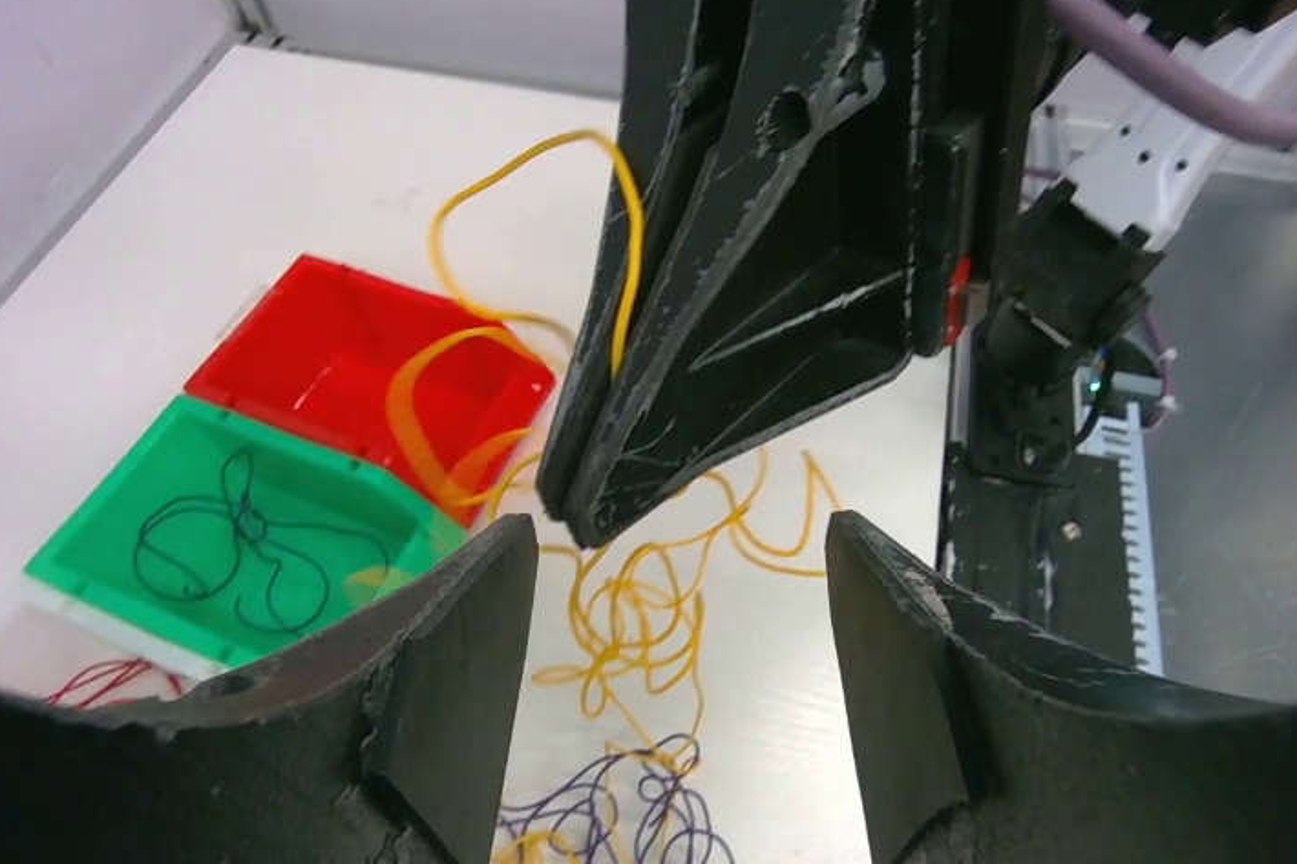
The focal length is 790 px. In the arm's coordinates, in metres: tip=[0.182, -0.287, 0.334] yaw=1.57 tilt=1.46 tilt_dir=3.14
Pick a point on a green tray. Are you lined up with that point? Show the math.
Green tray: pixel (243, 534)
Going straight down, the gripper lands at: (695, 791)
Offset right in the picture ~ -0.277 m
Offset up in the picture ~ 0.147 m
Picture right, in the arm's axes = (cos(yaw), sin(yaw)) = (cos(1.57), sin(1.57)) = (0.001, 1.000)
Picture up, in the arm's axes = (-sin(yaw), cos(yaw)) = (-1.000, 0.001)
Move = offset right * picture right + offset up * picture up = -0.277 * (0.001, 1.000) + 0.147 * (-1.000, 0.001) = (-0.147, -0.277) m
Goal = tip + move = (0.182, -0.287) + (-0.147, -0.277) = (0.035, -0.564) m
Length of the move = sqrt((-0.147)**2 + (-0.277)**2) = 0.314 m
Lined up (within 0.02 m)? 0.314 >= 0.02, so no
